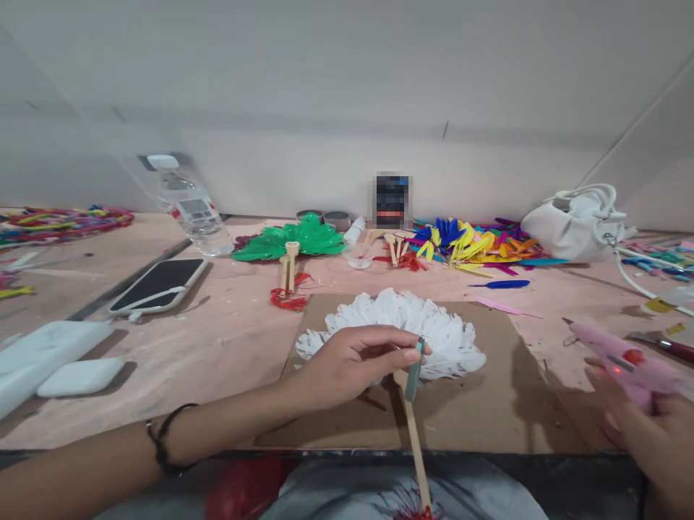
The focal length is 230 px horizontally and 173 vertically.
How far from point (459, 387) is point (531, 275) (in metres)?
0.337

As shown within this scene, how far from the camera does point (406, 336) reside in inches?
8.04

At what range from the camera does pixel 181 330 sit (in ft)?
1.168

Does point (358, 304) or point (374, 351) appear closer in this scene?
point (374, 351)

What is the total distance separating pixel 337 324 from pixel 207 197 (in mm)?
360

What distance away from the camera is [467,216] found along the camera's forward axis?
590 mm

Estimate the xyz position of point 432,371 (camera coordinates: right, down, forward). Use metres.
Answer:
(0.100, 0.174, 0.255)

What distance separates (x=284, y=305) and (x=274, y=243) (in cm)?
19.8

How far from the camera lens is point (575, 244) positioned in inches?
16.02

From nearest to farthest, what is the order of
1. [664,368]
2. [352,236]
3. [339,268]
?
[664,368]
[339,268]
[352,236]

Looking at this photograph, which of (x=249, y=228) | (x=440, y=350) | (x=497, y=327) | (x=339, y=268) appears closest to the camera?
(x=440, y=350)

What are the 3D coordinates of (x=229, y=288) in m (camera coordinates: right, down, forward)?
(-0.193, 0.065, 0.432)

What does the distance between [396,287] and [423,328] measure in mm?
115

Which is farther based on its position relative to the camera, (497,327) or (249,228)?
(249,228)

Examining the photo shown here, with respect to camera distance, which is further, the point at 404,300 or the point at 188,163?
the point at 188,163

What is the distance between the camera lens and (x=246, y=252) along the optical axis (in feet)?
1.679

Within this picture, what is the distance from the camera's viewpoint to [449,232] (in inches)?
21.12

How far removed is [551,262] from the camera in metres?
0.436

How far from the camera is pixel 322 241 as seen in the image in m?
0.522

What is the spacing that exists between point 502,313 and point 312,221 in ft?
1.541

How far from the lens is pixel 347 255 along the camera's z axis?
496 millimetres

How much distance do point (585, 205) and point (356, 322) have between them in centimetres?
58.9

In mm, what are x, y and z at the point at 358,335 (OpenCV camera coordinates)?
(12, 91, 210)
